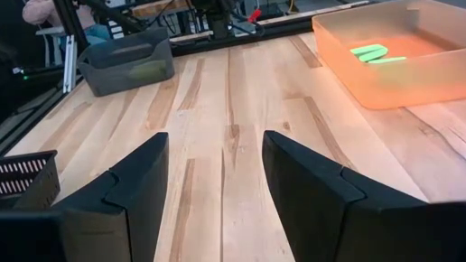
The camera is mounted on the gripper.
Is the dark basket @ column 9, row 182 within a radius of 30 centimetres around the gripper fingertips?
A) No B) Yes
A
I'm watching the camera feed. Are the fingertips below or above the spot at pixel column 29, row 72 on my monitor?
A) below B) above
A
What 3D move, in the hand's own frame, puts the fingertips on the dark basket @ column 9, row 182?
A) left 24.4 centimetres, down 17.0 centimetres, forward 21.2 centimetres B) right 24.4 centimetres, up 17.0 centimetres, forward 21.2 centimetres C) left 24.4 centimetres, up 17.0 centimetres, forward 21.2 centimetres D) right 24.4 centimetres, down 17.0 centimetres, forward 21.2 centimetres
A
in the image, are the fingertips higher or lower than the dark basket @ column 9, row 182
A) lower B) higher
B
